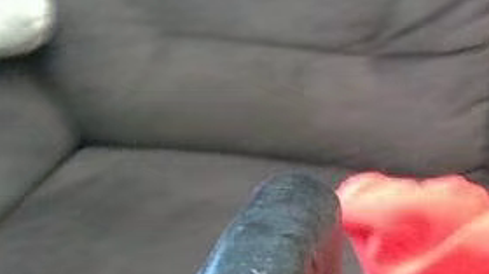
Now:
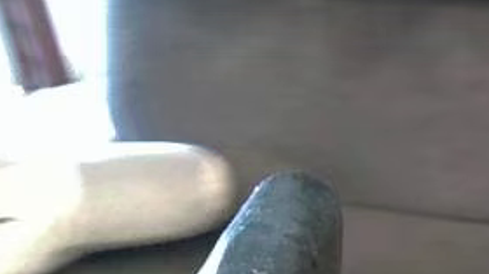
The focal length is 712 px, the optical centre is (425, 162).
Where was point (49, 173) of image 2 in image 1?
out of view
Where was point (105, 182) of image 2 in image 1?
out of view
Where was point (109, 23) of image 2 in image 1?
out of view
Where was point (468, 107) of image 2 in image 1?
out of view
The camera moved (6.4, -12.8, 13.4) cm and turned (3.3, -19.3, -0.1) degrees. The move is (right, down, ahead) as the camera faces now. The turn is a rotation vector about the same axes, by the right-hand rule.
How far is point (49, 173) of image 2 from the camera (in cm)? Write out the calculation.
Match in image 1: out of view, so can't triangulate
Estimated depth ≈ 57.7 cm
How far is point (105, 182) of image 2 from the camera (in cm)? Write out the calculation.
Match in image 1: out of view, so can't triangulate
Estimated depth ≈ 60.2 cm
